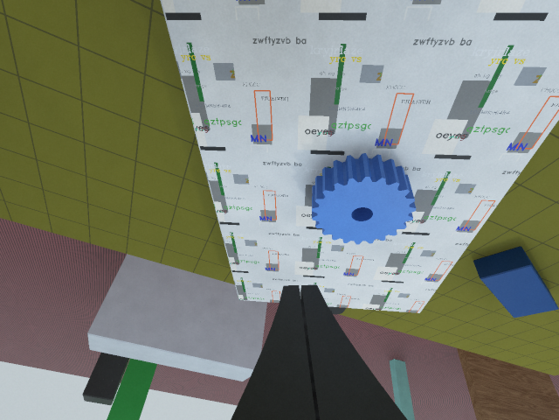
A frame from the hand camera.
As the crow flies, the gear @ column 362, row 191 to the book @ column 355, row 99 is 4.1 cm.
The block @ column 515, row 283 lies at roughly 24.1 cm from the camera.
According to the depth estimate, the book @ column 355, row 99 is 13.2 cm from the camera.
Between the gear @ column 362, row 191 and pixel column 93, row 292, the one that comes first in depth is the gear @ column 362, row 191.
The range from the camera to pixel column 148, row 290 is 129.8 cm.
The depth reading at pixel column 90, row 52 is 15.6 cm.
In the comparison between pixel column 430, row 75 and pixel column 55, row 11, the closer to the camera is pixel column 430, row 75.
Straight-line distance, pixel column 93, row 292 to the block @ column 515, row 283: 215.2 cm.
